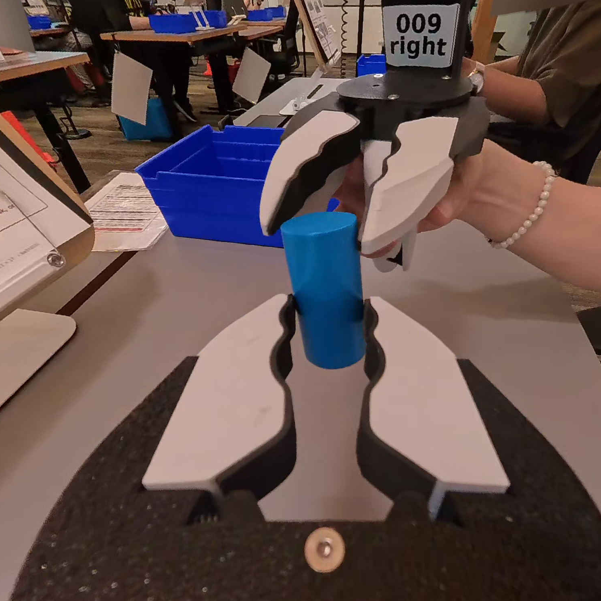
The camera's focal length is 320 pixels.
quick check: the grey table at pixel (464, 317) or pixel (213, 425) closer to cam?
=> pixel (213, 425)
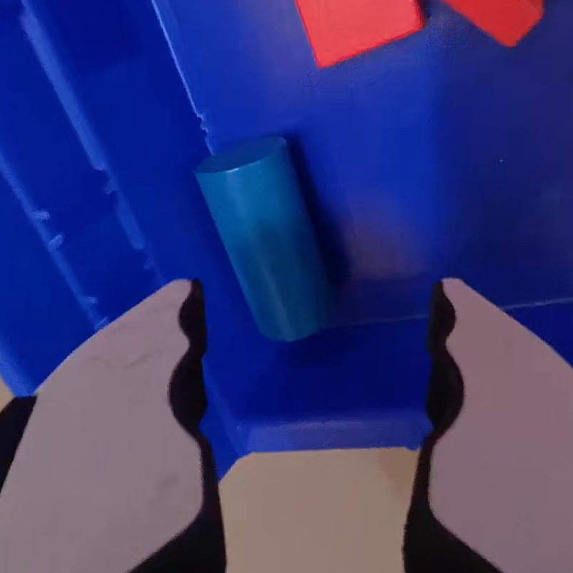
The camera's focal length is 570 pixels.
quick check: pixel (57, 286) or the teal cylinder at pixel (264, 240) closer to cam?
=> pixel (57, 286)
